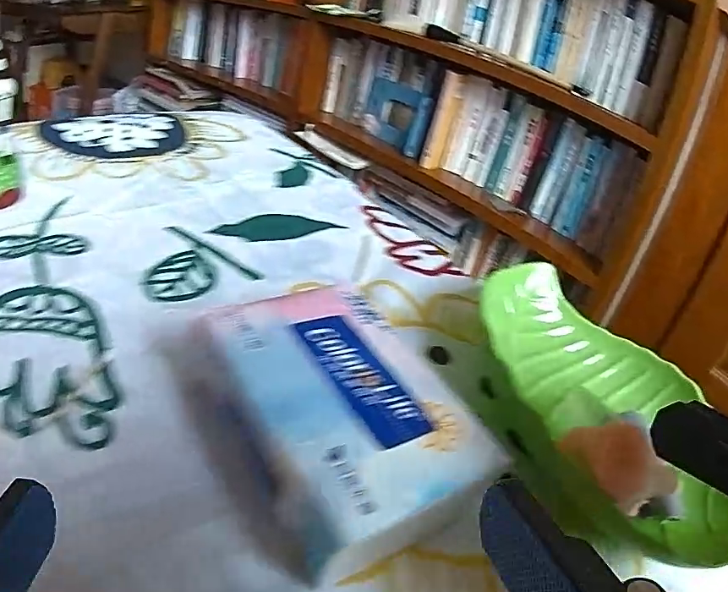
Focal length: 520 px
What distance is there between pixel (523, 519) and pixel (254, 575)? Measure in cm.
approx. 13.0 cm
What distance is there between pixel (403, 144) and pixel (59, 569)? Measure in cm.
approx. 104.8 cm
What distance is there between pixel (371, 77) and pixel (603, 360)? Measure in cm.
approx. 94.7 cm
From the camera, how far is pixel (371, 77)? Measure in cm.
approx. 111.7 cm
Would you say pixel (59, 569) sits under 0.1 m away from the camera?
no
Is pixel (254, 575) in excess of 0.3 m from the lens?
no
